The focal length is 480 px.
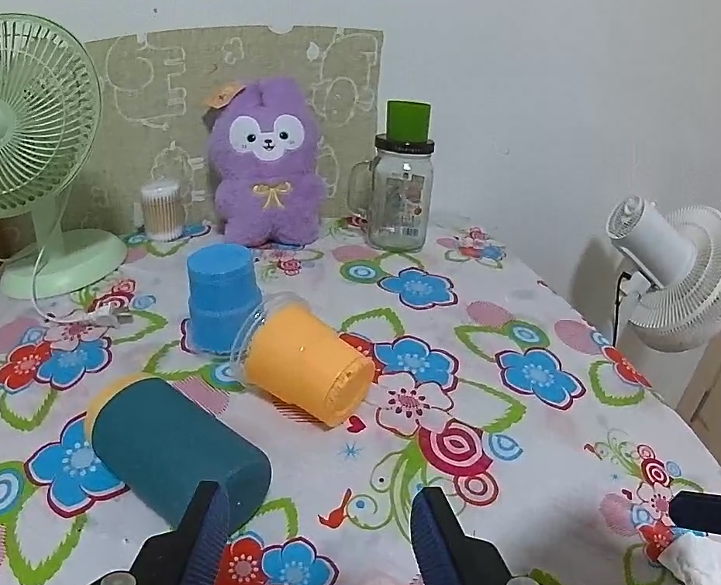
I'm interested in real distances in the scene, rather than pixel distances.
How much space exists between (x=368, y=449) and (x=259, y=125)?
0.422m

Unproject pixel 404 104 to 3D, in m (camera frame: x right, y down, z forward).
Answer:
(0.054, -0.223, 0.533)

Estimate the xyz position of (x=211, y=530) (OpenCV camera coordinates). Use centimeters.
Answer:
(-3.2, 5.1, 9.0)

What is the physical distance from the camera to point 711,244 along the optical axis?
665mm

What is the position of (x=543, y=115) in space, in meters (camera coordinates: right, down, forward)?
(0.309, -0.308, 0.730)

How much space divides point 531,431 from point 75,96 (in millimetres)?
499

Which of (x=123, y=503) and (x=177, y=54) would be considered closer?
(x=123, y=503)

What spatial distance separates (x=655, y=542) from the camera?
0.241m

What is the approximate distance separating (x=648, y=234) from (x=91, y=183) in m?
0.850

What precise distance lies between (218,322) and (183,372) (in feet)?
0.165

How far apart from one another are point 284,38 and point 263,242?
0.938 ft

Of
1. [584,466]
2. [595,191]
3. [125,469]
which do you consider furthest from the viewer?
[595,191]

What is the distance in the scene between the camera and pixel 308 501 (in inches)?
10.39

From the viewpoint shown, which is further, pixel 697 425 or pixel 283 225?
pixel 697 425

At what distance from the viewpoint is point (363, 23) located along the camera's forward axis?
595 mm

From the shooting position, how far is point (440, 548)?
3.54 inches

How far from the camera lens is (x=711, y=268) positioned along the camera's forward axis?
64.5 cm

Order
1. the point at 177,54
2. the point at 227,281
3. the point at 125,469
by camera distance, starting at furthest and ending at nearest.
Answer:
the point at 177,54 → the point at 227,281 → the point at 125,469

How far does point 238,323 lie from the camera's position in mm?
368

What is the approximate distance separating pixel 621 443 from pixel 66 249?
2.103 ft

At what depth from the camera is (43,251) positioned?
47.6 centimetres

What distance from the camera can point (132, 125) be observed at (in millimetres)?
568
